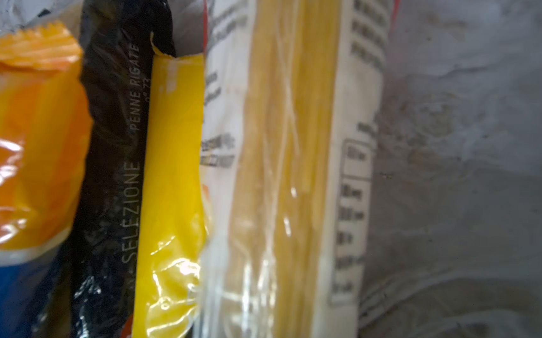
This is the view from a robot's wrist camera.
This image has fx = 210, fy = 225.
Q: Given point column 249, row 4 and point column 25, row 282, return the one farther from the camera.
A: point column 25, row 282
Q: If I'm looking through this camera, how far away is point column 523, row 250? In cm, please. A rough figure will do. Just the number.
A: 8
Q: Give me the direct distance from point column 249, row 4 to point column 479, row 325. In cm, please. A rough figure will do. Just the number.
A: 13
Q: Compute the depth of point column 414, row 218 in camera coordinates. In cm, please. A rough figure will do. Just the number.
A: 9
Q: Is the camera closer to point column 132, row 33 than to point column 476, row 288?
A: no
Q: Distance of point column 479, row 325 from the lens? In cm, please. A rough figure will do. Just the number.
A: 8
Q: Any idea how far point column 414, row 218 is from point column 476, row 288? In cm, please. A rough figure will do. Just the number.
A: 3
